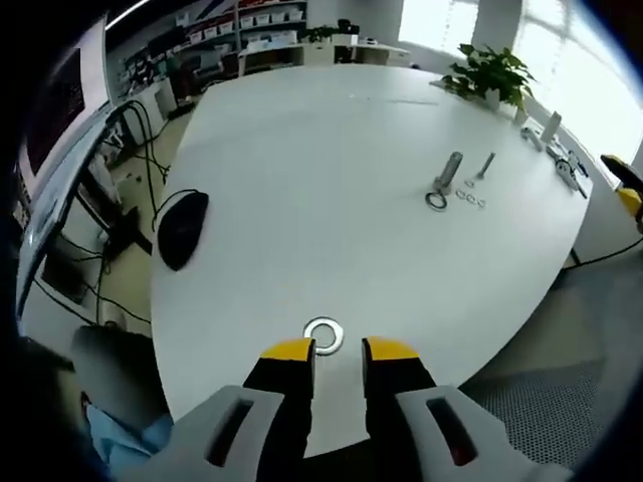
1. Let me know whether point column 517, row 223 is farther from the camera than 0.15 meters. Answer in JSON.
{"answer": true}
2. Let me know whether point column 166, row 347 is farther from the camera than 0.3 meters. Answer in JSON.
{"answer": false}
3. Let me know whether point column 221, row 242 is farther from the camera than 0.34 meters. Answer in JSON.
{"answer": false}
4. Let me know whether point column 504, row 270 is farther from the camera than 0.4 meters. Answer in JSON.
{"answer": false}
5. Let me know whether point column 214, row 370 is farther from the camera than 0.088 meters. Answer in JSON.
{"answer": true}
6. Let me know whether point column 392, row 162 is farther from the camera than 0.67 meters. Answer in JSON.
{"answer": false}
